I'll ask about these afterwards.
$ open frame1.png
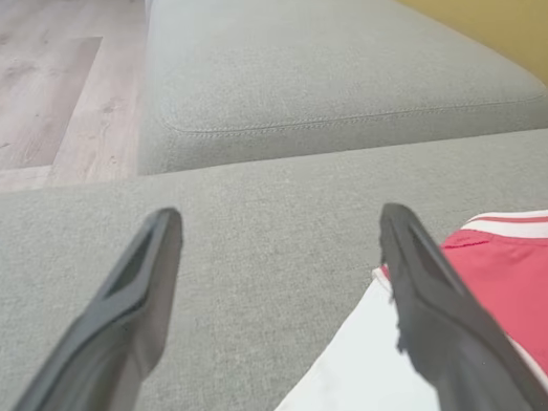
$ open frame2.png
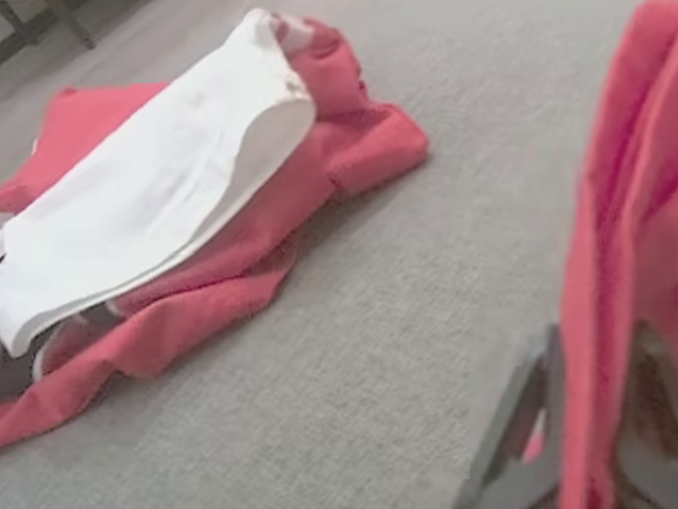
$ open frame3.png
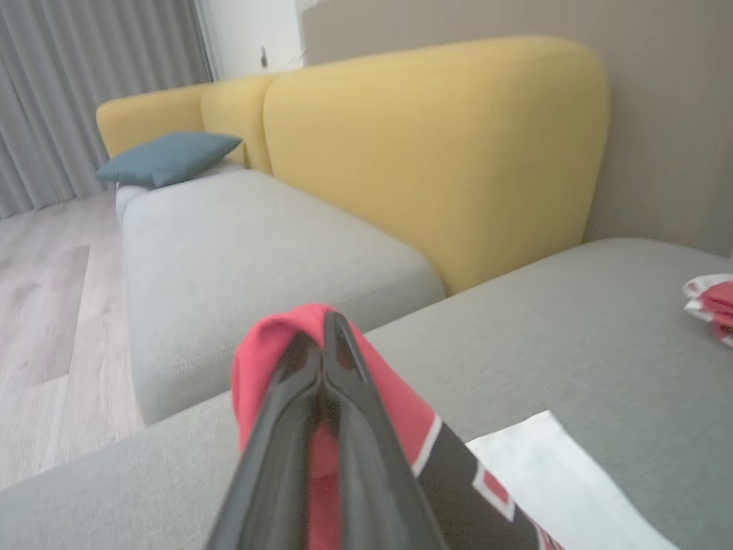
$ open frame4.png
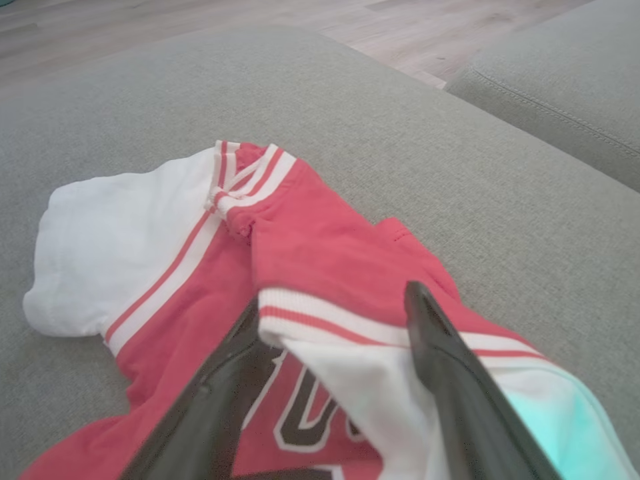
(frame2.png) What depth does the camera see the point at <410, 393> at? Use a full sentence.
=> The estimated depth of the point at <410, 393> from the camera is 24.1cm.
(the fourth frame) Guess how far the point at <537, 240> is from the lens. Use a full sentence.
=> As far as I can tell, the point at <537, 240> is 20.5cm from the camera.
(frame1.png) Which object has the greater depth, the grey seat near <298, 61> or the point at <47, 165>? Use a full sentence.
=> When the grey seat near <298, 61> and the point at <47, 165> are compared by camera distance, the farther is the point at <47, 165>.
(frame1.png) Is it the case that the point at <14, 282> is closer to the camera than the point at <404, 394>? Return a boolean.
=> False
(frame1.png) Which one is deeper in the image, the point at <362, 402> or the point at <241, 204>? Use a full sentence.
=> Comparing how far the point at <241, 204> and the point at <362, 402> are from the camera, the farther is the point at <241, 204>.
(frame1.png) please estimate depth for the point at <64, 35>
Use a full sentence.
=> As far as I can tell, the point at <64, 35> is 232.0cm from the camera.
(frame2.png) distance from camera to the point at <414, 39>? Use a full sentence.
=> The distance between the lens and the point at <414, 39> is 43.8cm.
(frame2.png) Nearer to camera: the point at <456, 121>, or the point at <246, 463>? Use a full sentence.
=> Looking at the point at <456, 121> and the point at <246, 463>, the camera sits closer to the point at <246, 463>.
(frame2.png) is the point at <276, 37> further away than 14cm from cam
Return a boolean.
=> True
